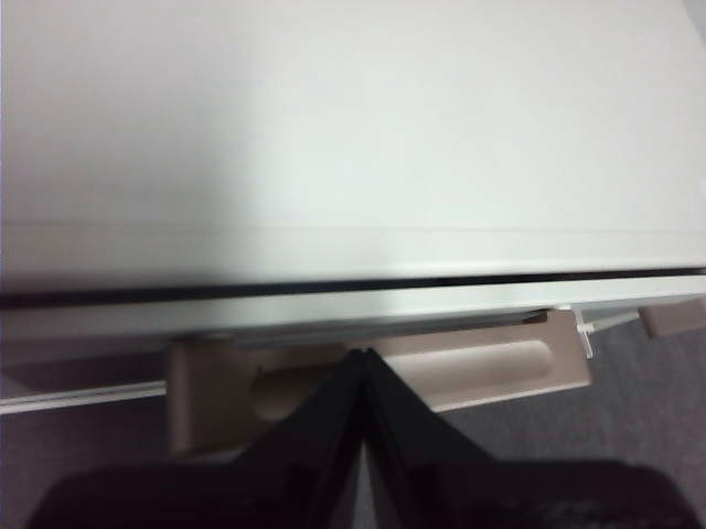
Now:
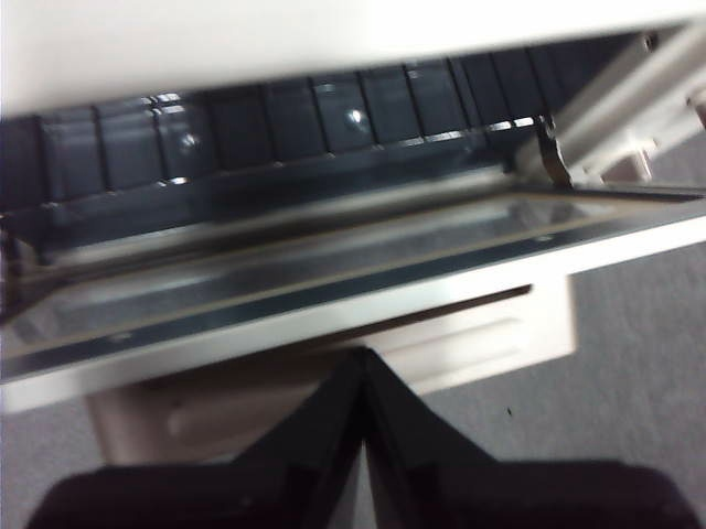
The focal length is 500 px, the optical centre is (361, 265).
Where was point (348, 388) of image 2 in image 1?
on the gripper
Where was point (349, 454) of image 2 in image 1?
on the gripper
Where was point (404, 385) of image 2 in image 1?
on the gripper
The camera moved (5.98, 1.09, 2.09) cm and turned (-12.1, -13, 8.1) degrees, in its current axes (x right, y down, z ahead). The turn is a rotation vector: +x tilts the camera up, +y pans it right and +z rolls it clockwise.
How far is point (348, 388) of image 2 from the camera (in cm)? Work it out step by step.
Same point in image 1: it moves with the camera, so can't triangulate
Estimated depth ≈ 10.6 cm
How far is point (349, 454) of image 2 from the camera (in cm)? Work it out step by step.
Same point in image 1: it moves with the camera, so can't triangulate
Estimated depth ≈ 10.0 cm
